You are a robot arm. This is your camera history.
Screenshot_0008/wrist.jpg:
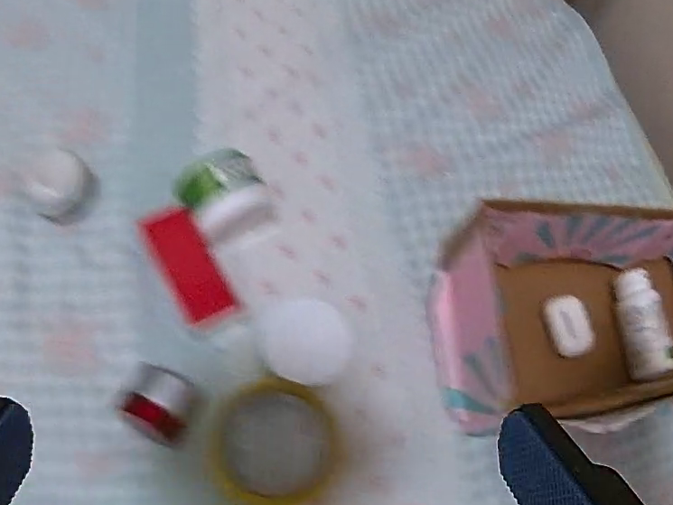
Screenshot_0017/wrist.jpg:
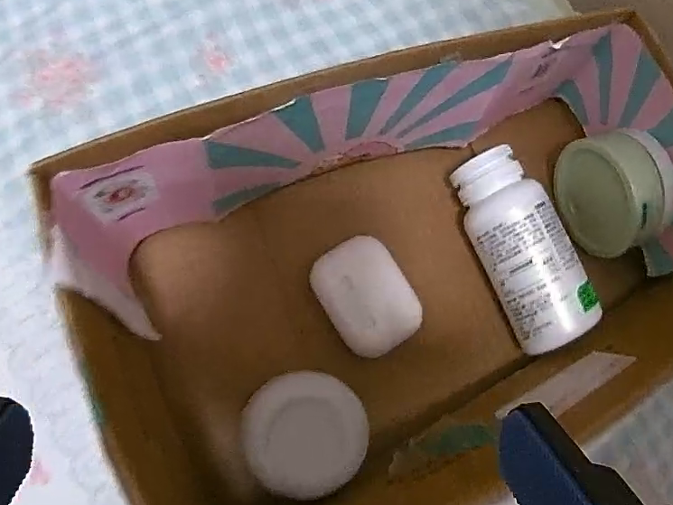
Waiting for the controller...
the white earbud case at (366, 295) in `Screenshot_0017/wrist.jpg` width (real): 0.044m
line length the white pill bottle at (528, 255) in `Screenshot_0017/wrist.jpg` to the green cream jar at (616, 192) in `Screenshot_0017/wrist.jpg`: 0.065m
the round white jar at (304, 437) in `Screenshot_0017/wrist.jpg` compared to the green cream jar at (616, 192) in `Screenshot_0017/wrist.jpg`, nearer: The round white jar
